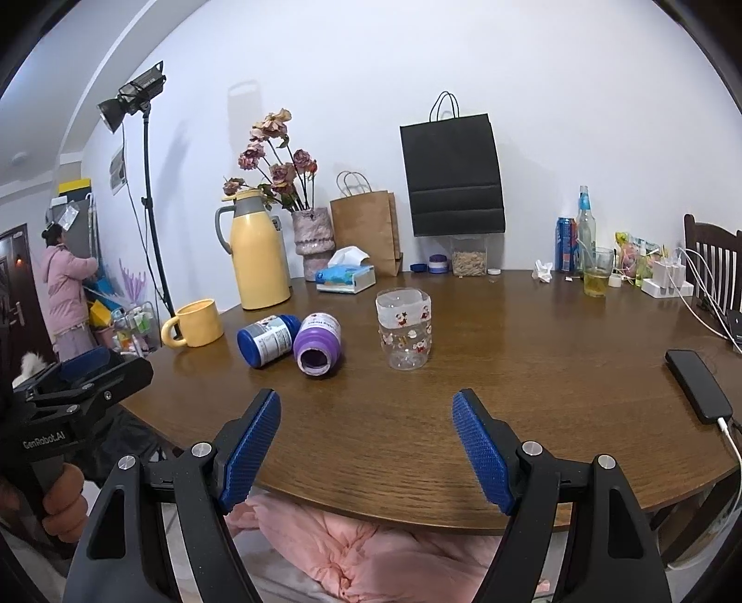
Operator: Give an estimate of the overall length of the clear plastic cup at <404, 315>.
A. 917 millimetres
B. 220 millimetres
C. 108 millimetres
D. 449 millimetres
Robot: C
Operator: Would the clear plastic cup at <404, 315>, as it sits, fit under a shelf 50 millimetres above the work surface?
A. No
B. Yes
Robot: A
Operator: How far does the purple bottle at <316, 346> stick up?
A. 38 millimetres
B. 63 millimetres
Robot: B
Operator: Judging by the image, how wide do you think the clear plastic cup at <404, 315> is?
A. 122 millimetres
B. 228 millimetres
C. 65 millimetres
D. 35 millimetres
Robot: C
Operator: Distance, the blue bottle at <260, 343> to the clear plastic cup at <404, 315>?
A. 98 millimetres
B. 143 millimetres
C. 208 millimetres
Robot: C
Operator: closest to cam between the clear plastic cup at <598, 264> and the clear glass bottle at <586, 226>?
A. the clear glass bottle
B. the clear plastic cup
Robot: B
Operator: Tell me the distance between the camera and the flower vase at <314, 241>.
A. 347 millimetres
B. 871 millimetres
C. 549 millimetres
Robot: B
